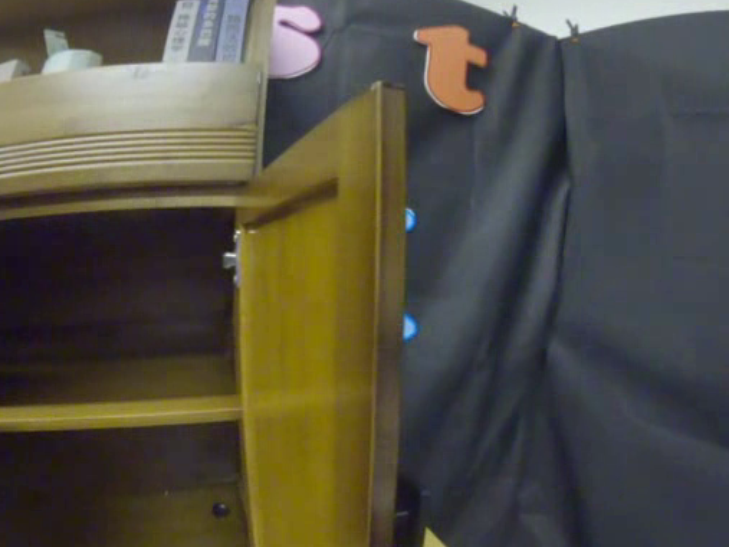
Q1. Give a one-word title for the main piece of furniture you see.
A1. Cabinet

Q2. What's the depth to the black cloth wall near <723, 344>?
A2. 0.549 m

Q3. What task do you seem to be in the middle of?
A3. Opening or closing a door

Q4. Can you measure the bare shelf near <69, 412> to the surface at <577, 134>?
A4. 1.001 m

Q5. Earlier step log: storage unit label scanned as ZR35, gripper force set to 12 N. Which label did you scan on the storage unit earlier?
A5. The label I scanned on the storage unit was ZR35.

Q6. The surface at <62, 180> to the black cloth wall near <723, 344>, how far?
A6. 0.842 m

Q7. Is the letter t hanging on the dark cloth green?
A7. No, the letter t on the cloth is orange.

